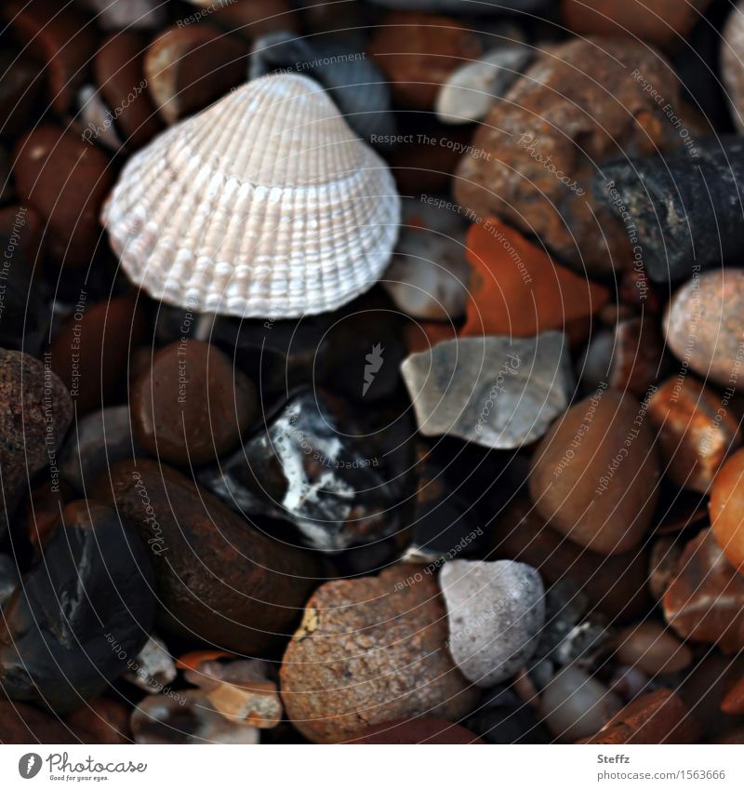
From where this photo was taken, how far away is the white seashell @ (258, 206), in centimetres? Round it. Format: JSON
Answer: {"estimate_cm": 12}
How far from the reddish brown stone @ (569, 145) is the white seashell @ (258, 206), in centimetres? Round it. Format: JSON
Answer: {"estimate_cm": 4}
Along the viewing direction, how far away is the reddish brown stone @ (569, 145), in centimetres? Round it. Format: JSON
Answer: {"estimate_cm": 13}
